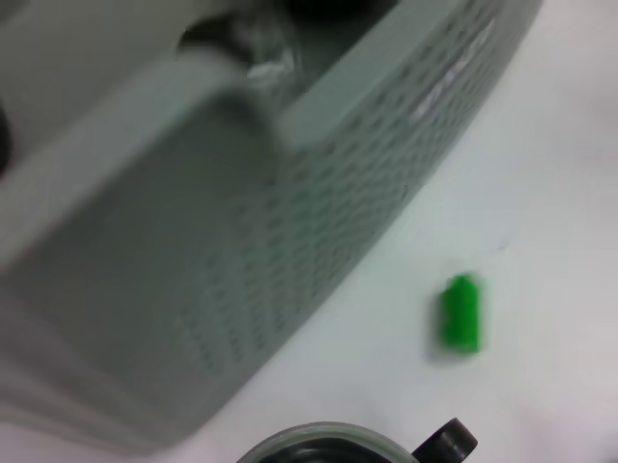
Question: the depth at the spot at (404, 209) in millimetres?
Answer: ~307 millimetres

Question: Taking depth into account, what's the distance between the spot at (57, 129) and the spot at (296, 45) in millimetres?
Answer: ~144 millimetres

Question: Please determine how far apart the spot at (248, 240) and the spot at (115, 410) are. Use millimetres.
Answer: ~60 millimetres

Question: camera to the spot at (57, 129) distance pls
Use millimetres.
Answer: ~325 millimetres

